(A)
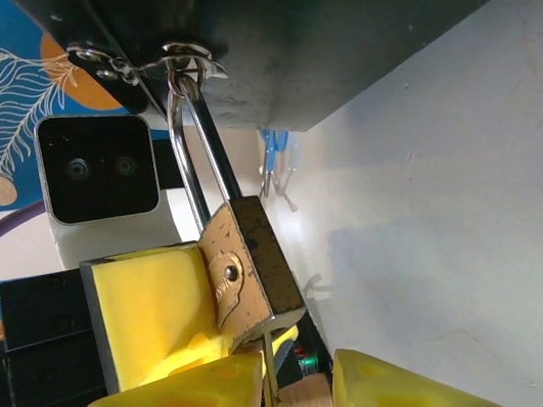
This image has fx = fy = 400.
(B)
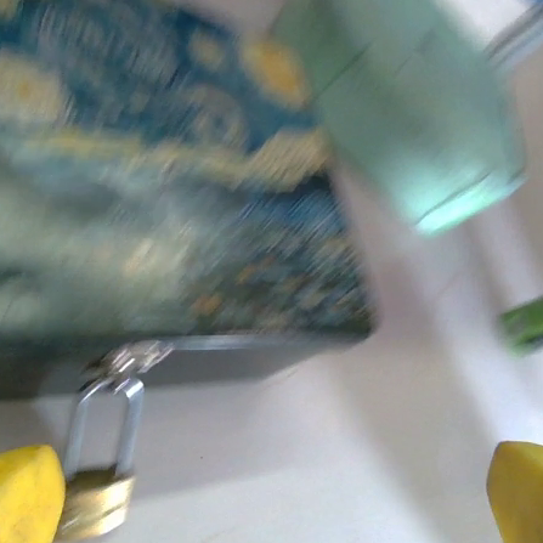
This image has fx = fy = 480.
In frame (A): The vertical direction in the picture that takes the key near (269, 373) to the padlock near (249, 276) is up.
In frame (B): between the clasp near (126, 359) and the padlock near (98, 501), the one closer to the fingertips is the clasp.
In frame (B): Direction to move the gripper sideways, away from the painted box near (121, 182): right.
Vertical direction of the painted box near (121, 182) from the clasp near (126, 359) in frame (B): up
